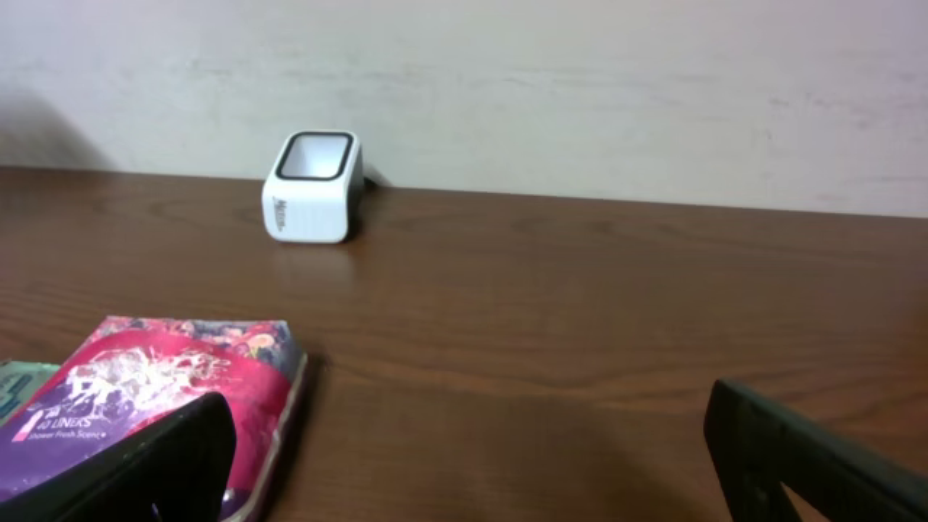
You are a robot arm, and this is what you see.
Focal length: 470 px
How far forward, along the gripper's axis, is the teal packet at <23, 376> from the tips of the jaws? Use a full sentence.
Moving straight along its axis, the tool tip reaches the level of the teal packet at <23, 376> after 15.2 cm.
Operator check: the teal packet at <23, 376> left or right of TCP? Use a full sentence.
To reach the teal packet at <23, 376>, the hand has to go left.
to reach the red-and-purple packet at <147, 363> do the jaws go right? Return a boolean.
false
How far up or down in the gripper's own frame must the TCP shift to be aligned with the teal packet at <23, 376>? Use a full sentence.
The up/down move of the end effector in its own frame that lines it up with the teal packet at <23, 376> is 11.0 cm down.
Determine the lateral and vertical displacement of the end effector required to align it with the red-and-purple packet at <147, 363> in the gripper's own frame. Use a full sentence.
To center the red-and-purple packet at <147, 363> on the tool axis, the gripper moves 17.1 cm left and 8.6 cm down.
